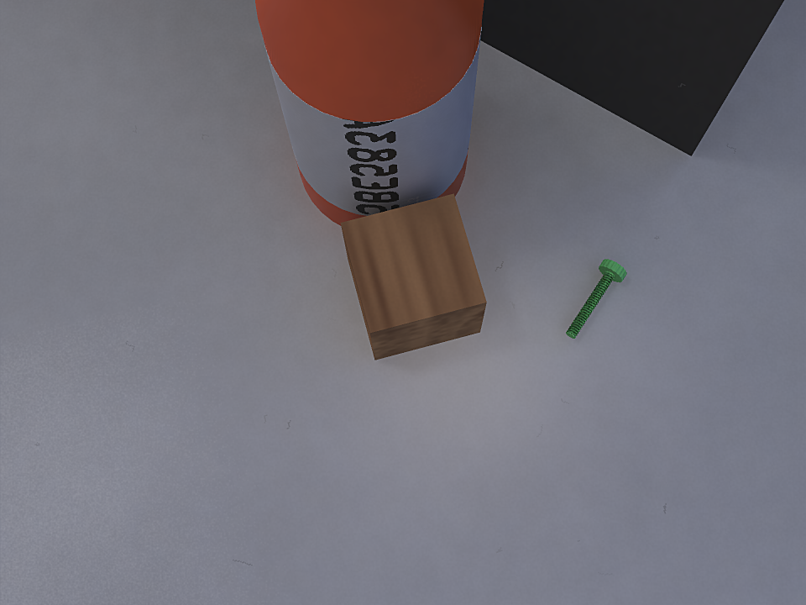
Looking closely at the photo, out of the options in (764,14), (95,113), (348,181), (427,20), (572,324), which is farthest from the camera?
(95,113)

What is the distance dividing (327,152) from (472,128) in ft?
0.223

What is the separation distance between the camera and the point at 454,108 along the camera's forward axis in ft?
0.785

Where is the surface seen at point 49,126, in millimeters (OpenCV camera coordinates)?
(-99, -49, 305)

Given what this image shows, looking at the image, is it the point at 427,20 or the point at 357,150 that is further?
the point at 357,150

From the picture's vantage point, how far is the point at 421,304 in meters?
0.260

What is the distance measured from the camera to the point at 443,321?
26.6 centimetres

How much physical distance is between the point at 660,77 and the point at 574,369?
77mm

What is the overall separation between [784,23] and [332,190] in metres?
0.143

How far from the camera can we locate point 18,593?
270 mm

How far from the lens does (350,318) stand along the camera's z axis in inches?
11.37

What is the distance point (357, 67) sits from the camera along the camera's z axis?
21.0 cm

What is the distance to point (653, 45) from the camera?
0.264m

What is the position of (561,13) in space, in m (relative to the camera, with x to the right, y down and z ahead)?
(0.040, -0.073, 0.275)

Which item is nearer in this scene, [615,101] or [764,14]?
[764,14]

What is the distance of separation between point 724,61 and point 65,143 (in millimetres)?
177

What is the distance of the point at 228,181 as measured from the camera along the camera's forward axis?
0.300 meters
